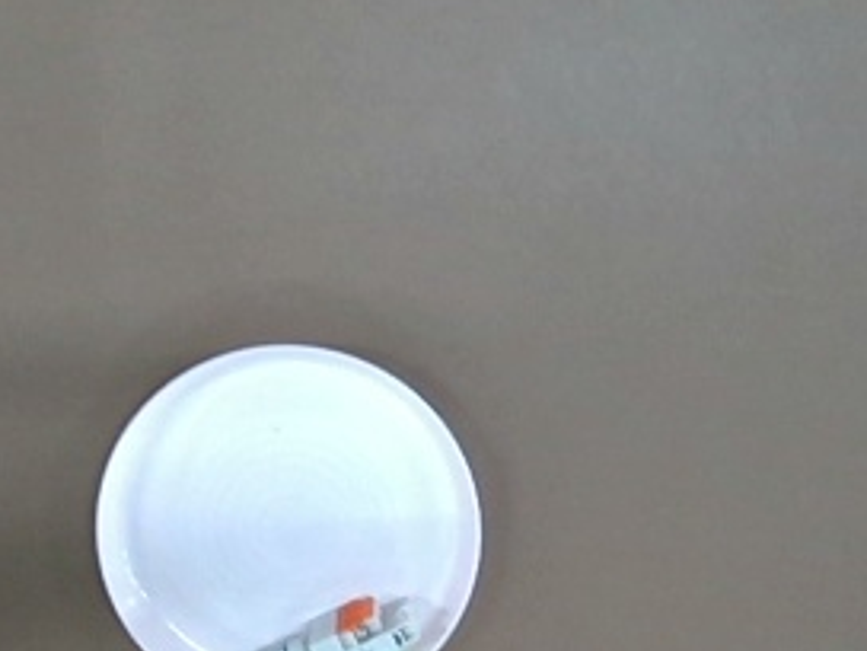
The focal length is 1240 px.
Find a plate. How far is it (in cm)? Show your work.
Position in the image: (288, 483)
Endpoints: (97, 531), (479, 531)
Size in pixels = 479 − 97 = 382 px
Real size ≈ 18.5 cm
Depth = focal length × real size ÷ size in pixels = 1240 × 18.5 ÷ 382 = 60.1 cm
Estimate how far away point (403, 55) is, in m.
0.568
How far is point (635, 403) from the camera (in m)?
0.598
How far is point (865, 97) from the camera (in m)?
0.570
